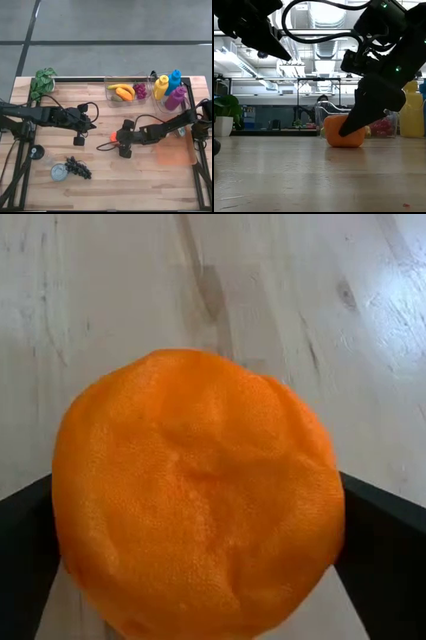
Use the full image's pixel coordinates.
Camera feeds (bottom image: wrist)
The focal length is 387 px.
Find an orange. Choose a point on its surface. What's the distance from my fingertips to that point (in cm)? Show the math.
Where the fingertips would meet: at (201, 488), depth ≈ 10.9 cm
Orange: at (195, 492), depth ≈ 8.2 cm
Ahead = object depth - fingertip depth = 8.2 - 10.9 = -2.7 cm
Right of the fingertips ≈ -0.4 cm
Down from the fingertips ≈ -0.4 cm
Straight-line distance = sqrt(ahead^2 + right^2 + down^2) = sqrt((-2.7)^2 + (-0.4)^2 + (-0.4)^2) = 2.8 cm
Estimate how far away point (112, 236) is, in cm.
17.3
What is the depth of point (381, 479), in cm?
14.8
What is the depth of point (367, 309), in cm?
17.9
